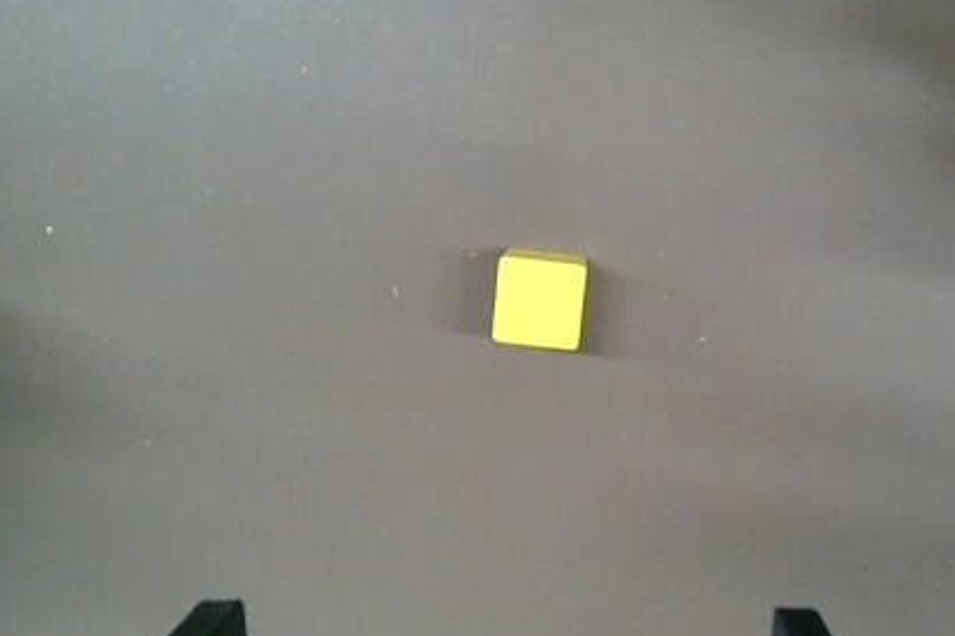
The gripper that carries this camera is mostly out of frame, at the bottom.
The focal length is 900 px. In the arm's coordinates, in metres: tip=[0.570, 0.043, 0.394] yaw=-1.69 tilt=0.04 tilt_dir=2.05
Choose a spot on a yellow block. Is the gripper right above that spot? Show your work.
Yellow block: at (542, 283)
Where the gripper would land: (570, 325)
Error right in the image ≈ -0.015 m
Error up in the image ≈ 0.024 m
Image right, in the arm's axes = (cos(yaw), sin(yaw)) = (cos(-1.69), sin(-1.69)) = (-0.119, -0.993)
Image up, in the arm's axes = (-sin(yaw), cos(yaw)) = (0.993, -0.119)
Move = error right × image right + error up × image up = -0.015 × (-0.119, -0.993) + 0.024 × (0.993, -0.119) = (0.026, 0.012) m
New position = tip + move = (0.570, 0.043) + (0.026, 0.012) = (0.596, 0.055) m
Length of the move = √(0.026² + 0.012²) = 0.029 m
Lined up (within 0.02 m)? 0.029 ≥ 0.02, so no
